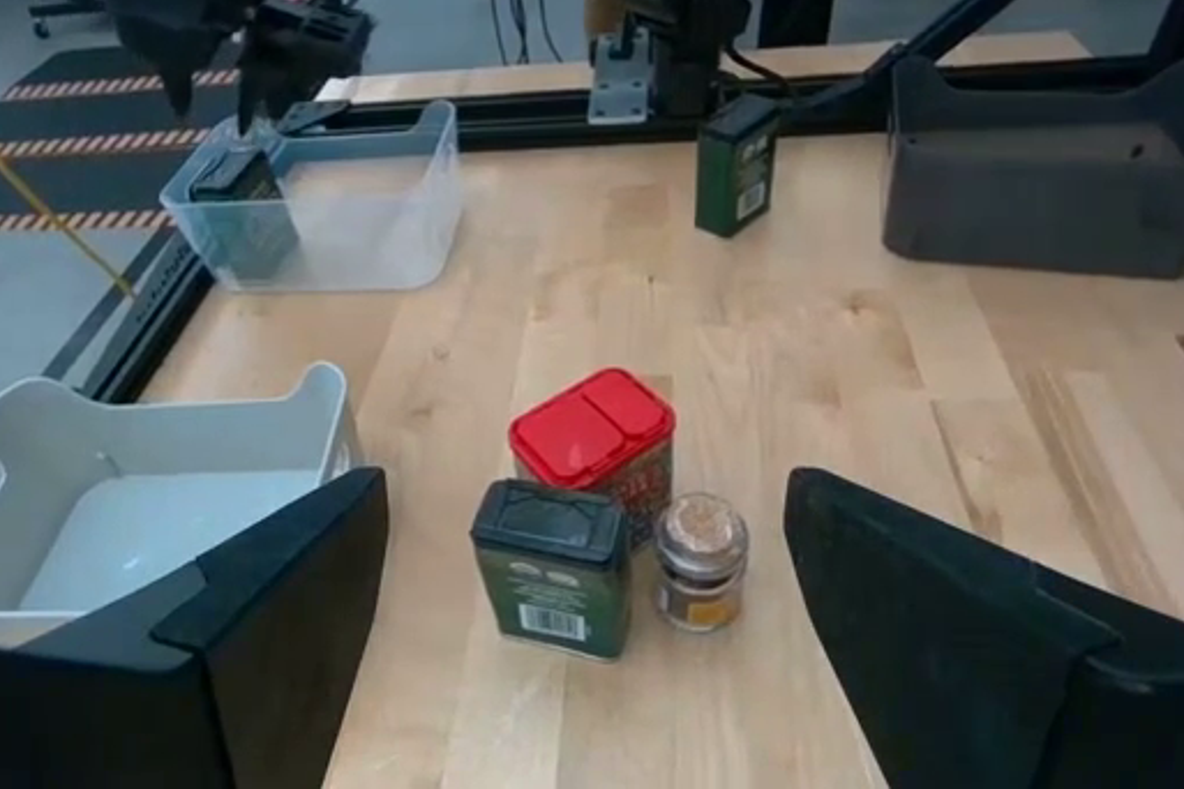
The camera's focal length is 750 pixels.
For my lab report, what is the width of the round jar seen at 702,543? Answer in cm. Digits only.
3.4
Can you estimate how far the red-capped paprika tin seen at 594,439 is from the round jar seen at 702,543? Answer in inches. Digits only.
2.4
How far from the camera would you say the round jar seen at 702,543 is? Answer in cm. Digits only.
29.9
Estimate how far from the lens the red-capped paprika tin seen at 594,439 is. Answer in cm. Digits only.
31.6
